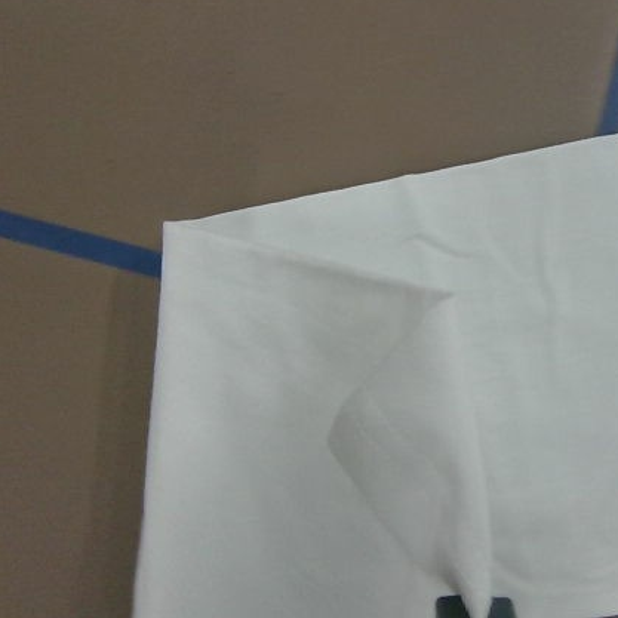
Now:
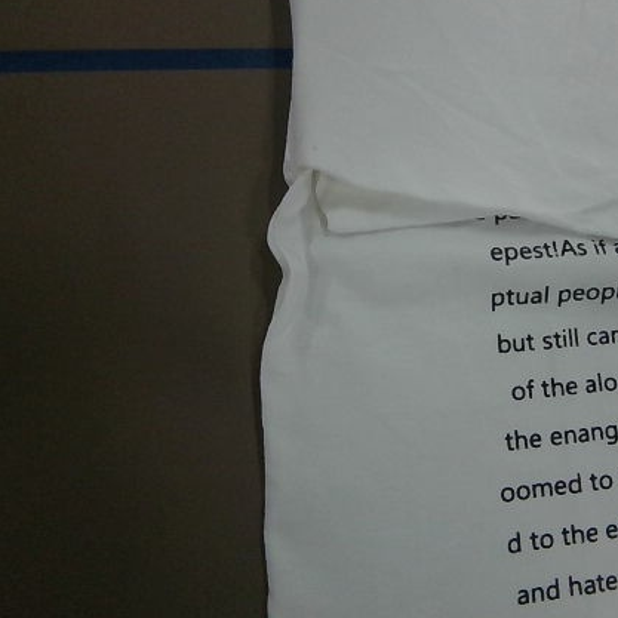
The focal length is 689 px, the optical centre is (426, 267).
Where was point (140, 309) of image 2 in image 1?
out of view
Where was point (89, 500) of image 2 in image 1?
out of view
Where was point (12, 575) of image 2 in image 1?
out of view
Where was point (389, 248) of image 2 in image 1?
out of view
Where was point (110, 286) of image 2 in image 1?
out of view
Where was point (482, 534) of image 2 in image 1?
out of view
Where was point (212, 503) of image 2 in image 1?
out of view
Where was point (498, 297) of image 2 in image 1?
out of view
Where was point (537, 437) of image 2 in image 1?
out of view
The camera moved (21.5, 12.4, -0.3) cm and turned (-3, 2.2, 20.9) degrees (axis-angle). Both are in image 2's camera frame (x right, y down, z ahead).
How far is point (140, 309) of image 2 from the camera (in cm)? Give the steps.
Match in image 1: out of view, so can't triangulate
Depth by eye: about 29.6 cm
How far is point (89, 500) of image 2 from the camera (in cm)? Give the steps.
Match in image 1: out of view, so can't triangulate
Depth by eye: about 28.0 cm
